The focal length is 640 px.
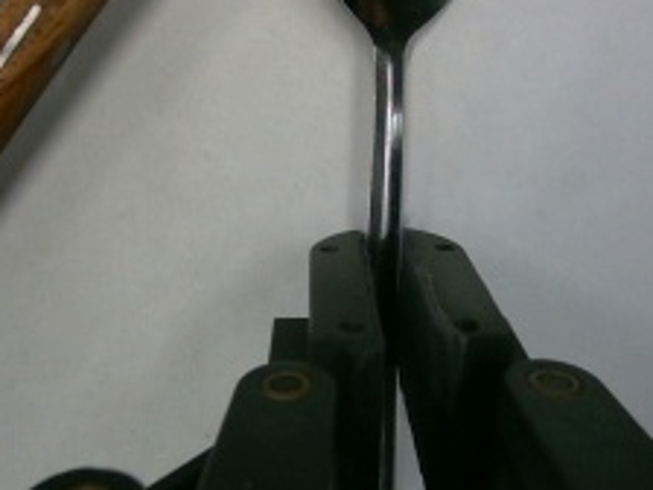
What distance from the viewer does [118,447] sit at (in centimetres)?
11.1

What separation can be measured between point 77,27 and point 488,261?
0.267 ft

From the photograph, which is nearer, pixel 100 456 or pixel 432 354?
pixel 432 354

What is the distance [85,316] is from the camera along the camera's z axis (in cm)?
11.2

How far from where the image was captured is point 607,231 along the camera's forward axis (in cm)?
11.3

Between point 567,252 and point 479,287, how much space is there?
0.133 feet

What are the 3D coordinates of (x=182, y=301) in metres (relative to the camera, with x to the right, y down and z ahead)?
(-0.026, 0.010, 0.112)

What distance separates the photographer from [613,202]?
0.372 ft

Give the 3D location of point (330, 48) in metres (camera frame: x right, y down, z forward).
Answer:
(0.001, -0.036, 0.114)

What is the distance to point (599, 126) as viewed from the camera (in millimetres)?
114

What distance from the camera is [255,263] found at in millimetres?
113

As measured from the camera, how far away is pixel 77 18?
104 millimetres

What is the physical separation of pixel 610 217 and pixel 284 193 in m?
0.059

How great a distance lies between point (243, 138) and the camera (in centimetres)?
11.3

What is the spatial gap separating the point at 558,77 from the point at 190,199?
0.070m

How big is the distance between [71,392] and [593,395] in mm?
87

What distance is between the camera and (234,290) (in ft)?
0.369

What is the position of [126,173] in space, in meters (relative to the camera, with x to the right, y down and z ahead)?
(-0.036, -0.013, 0.113)

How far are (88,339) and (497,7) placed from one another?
9.5 centimetres

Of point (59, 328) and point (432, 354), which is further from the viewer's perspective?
point (59, 328)

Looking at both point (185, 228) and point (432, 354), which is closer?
point (432, 354)
